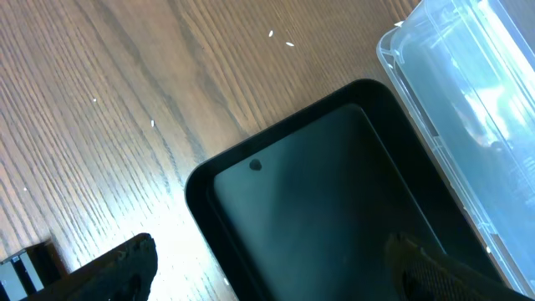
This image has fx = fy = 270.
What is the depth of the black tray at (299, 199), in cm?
22.7
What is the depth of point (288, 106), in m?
0.263
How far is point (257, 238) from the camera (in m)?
0.247
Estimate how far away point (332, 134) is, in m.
0.259
